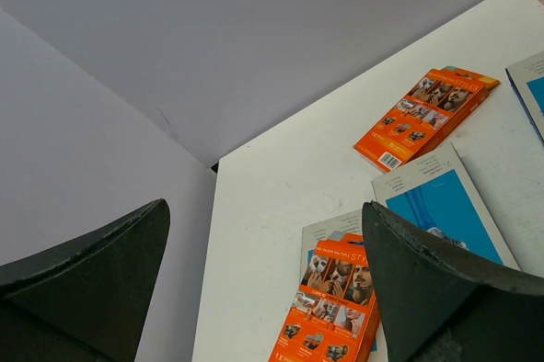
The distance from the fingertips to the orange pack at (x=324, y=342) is 27.9 cm.
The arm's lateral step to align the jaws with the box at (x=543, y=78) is 31.0 cm right.
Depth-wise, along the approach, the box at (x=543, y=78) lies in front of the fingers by 26.6 cm.
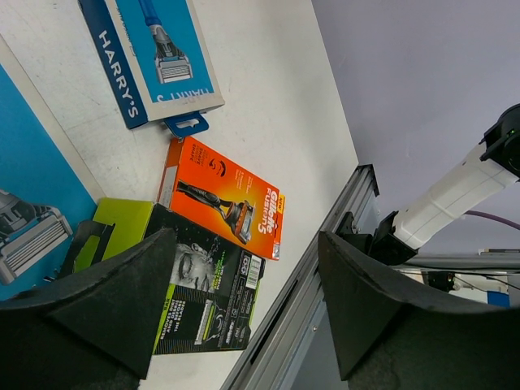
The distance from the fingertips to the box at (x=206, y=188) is 20.1 cm.
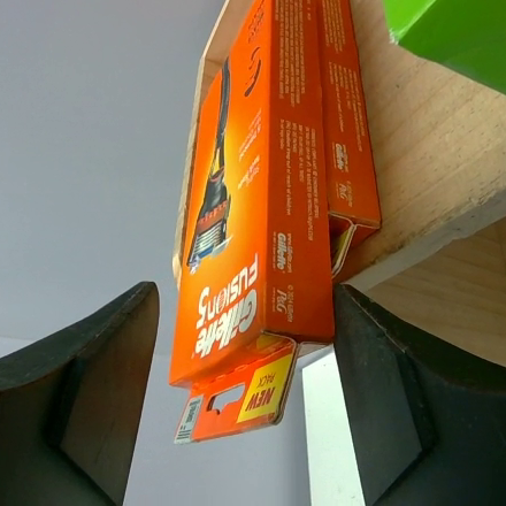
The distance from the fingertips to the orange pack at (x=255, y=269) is 0.9 cm.
